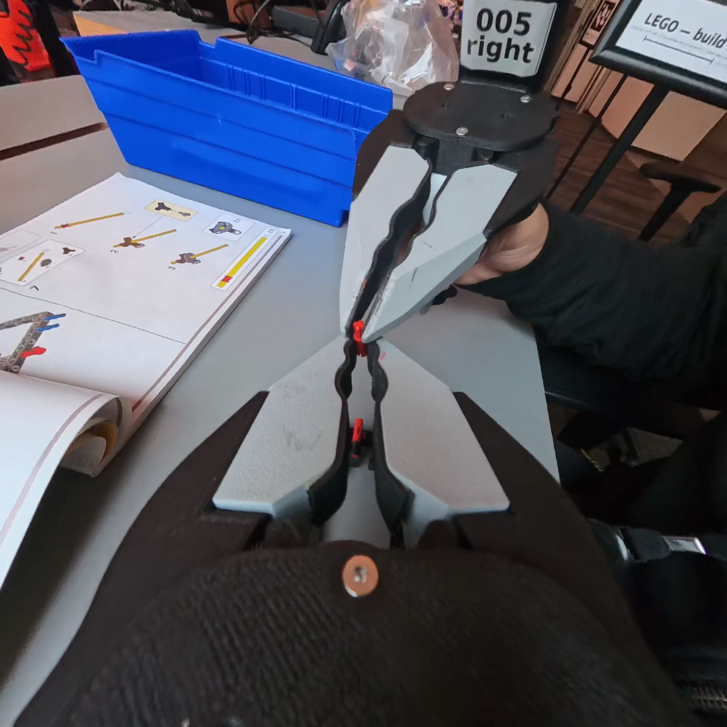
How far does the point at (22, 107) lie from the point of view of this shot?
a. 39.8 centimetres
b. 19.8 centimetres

a

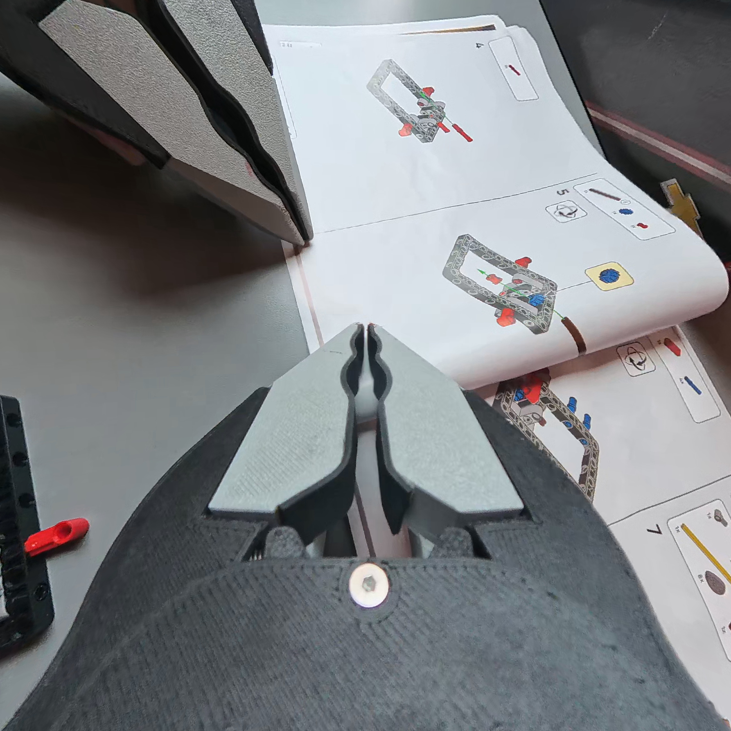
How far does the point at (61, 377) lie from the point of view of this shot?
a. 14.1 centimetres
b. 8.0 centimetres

a

